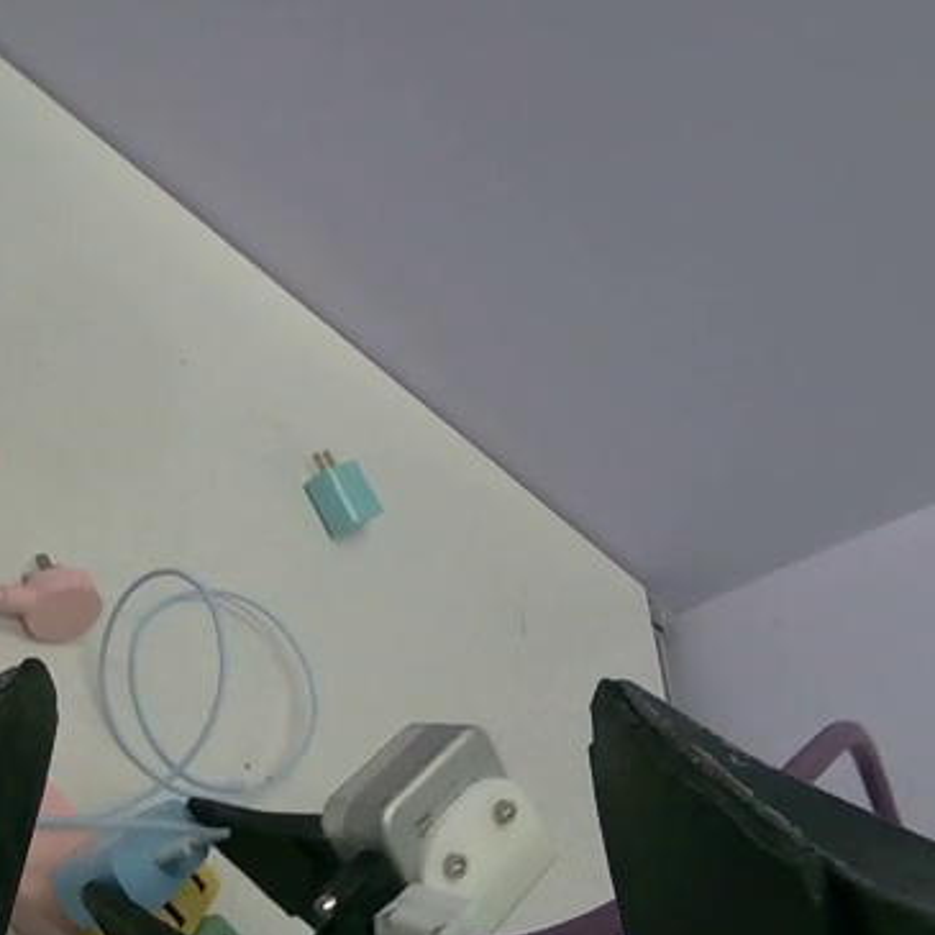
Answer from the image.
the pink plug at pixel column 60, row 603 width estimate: 3.7 cm
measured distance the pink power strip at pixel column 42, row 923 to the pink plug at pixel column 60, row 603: 14.3 cm
